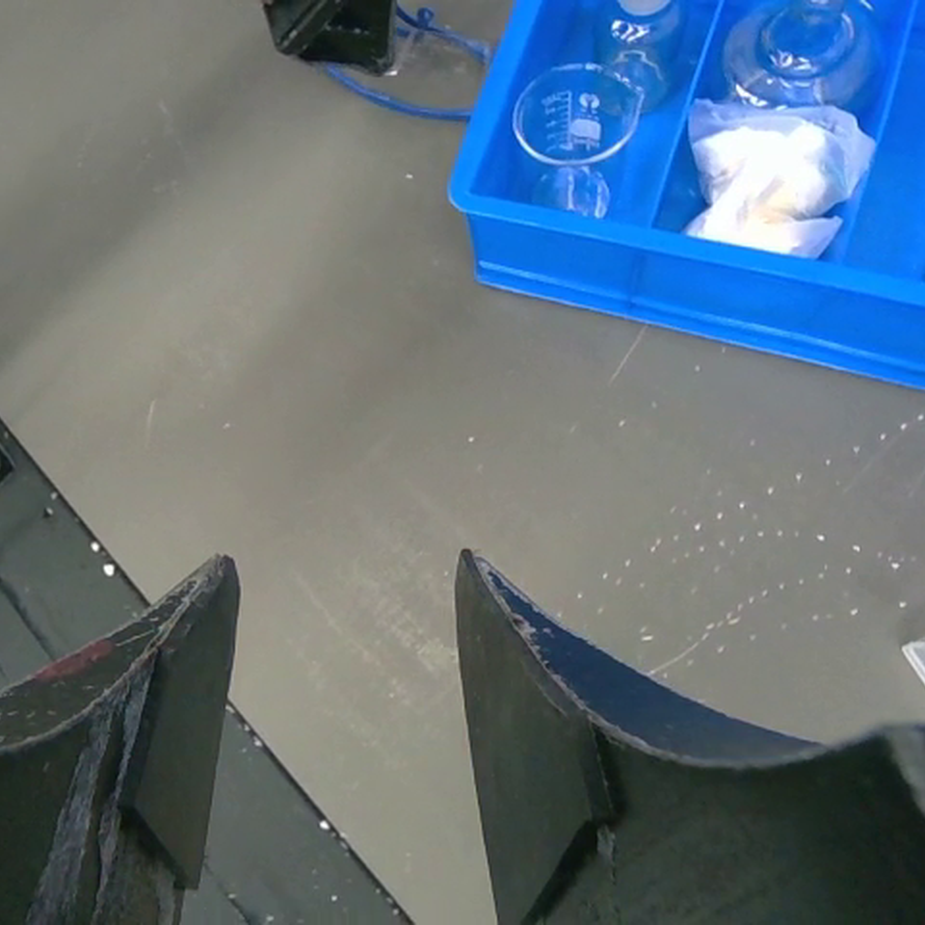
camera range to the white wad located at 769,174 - 35.2 centimetres.
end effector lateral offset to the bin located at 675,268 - Right 14.5 centimetres.
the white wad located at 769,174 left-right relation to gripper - Right.
